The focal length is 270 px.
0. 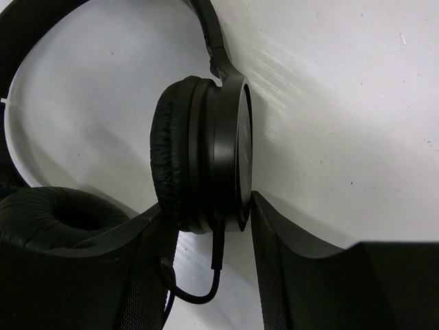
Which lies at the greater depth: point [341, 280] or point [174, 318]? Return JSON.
{"result": "point [174, 318]"}
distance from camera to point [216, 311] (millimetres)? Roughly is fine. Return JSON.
{"result_mm": 160}
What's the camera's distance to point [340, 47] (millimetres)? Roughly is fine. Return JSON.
{"result_mm": 140}
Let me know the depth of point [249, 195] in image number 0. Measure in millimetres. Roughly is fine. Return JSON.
{"result_mm": 138}
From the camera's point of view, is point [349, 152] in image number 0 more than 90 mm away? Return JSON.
{"result": true}
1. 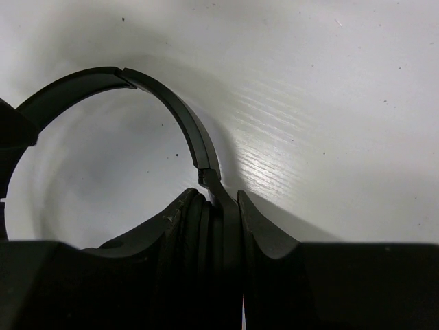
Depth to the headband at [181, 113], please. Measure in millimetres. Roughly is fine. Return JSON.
{"result_mm": 141}
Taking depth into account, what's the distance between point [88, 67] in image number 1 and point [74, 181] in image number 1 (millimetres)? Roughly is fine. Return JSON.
{"result_mm": 88}
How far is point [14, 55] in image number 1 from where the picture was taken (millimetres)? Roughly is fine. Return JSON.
{"result_mm": 228}
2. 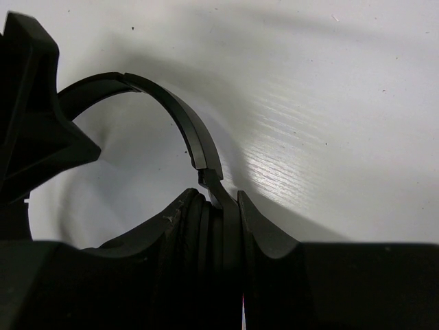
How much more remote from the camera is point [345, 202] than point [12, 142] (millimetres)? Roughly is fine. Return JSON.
{"result_mm": 31}
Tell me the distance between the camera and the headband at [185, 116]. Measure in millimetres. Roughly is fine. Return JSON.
{"result_mm": 141}
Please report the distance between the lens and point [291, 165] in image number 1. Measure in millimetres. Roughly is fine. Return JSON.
{"result_mm": 154}
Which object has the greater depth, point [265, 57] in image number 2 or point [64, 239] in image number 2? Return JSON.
{"result": "point [64, 239] in image number 2"}
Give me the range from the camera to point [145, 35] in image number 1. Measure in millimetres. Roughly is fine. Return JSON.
{"result_mm": 192}
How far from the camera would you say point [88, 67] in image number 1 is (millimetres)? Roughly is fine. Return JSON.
{"result_mm": 204}
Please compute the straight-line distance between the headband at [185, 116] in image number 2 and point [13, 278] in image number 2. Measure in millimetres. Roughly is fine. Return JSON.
{"result_mm": 116}
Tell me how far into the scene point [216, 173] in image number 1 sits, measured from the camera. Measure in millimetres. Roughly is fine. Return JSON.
{"result_mm": 135}
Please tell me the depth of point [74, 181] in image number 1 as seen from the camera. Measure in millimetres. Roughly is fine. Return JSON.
{"result_mm": 197}
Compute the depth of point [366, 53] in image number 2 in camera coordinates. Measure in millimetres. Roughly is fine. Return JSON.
{"result_mm": 153}
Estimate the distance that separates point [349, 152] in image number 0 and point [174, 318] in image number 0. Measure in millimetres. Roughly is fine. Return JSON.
{"result_mm": 144}
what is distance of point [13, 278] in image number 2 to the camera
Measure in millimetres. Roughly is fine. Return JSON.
{"result_mm": 31}
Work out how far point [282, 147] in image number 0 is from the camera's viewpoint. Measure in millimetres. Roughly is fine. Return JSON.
{"result_mm": 148}
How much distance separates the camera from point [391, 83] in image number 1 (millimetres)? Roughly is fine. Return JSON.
{"result_mm": 144}
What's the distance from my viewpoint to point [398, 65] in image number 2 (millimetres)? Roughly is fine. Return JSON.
{"result_mm": 147}
